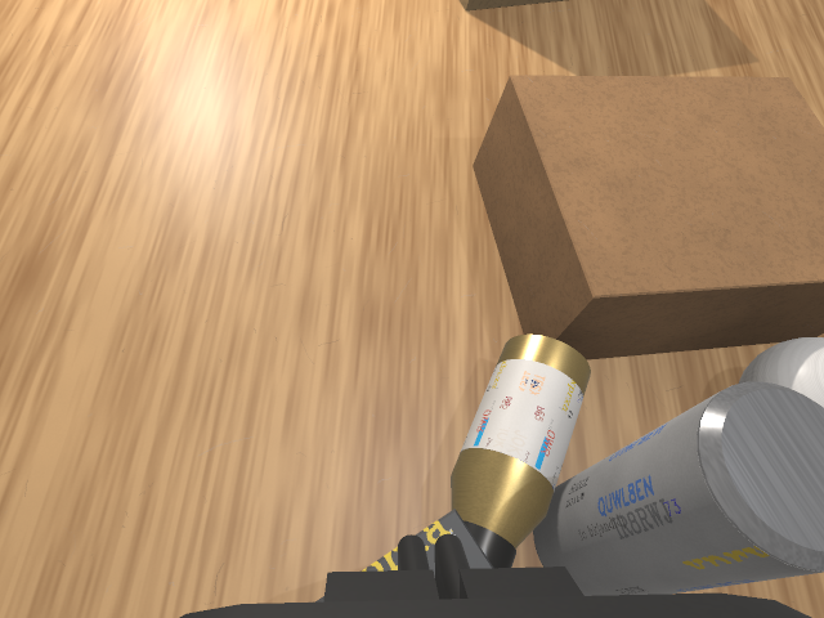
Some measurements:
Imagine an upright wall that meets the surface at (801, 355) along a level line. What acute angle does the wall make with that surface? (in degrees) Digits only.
40
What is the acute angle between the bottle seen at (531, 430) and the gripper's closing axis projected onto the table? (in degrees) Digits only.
63
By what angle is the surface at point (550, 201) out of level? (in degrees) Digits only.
88
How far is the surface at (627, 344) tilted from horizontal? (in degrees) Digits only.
90
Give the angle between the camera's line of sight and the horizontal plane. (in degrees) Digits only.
58
